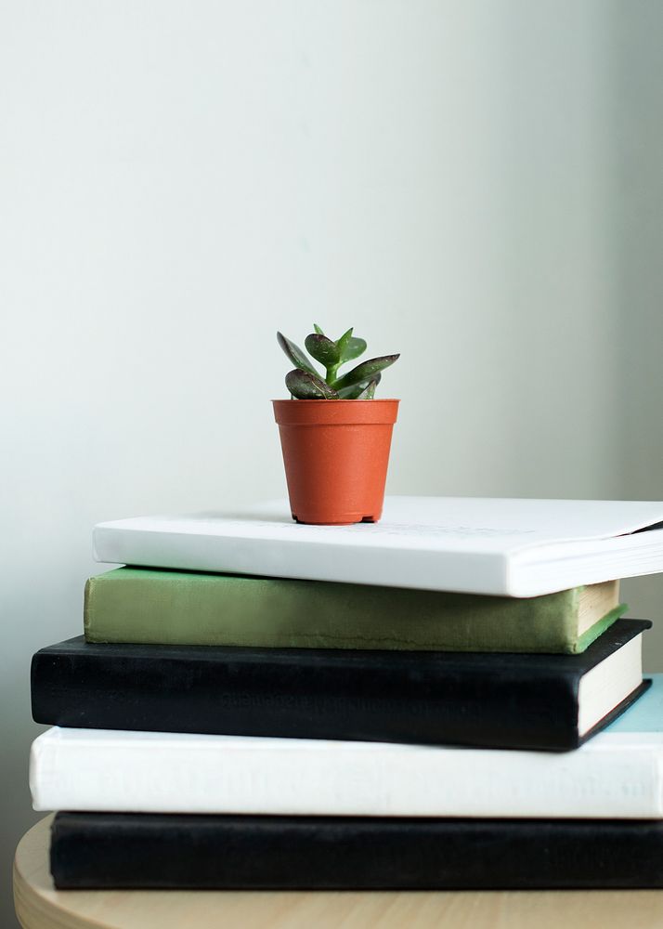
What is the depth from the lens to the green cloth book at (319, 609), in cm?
61.6
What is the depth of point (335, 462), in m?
0.69
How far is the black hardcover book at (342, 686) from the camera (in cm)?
59.2
